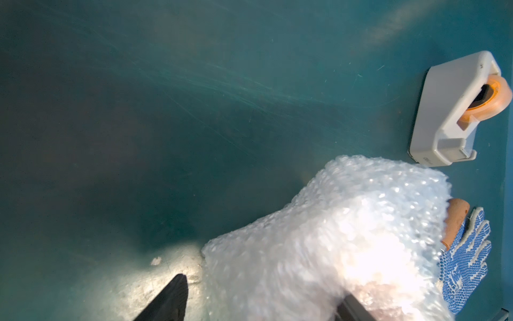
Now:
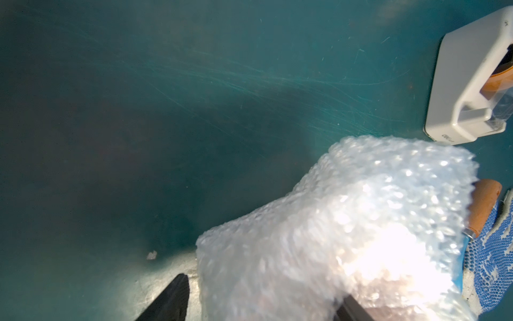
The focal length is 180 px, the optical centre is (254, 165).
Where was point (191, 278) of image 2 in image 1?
[192, 283]
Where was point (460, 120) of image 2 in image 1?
[439, 147]
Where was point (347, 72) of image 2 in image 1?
[346, 95]
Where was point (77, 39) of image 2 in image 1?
[95, 44]
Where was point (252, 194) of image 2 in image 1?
[255, 204]
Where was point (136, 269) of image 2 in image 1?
[139, 274]
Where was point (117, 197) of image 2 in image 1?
[124, 203]
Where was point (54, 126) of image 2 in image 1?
[66, 129]
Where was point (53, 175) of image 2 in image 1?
[61, 178]
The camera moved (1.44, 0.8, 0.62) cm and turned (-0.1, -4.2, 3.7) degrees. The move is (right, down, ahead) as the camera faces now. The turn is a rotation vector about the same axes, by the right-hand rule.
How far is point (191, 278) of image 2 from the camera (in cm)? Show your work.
In image 1: (192, 283)
Lens distortion: small, but non-square pixels can throw off triangulation
Depth by eye ≈ 12.6 cm
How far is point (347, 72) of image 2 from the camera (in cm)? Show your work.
In image 1: (346, 95)
Lens distortion: small, but non-square pixels can throw off triangulation
Depth by eye ≈ 16.2 cm
